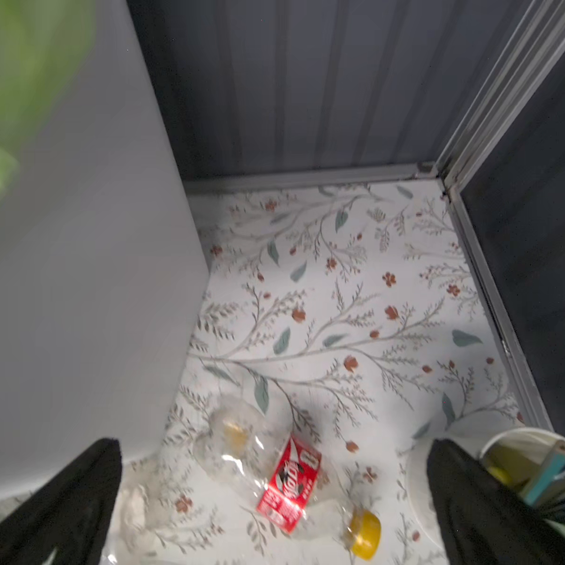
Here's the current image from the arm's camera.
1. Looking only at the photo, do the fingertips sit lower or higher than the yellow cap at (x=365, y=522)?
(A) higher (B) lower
A
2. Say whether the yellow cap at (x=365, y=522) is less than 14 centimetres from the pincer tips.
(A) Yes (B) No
B
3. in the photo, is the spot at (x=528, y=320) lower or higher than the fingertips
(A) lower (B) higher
B
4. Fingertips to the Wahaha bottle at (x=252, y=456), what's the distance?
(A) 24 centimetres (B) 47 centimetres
A
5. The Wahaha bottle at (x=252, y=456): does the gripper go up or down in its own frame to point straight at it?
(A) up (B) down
B
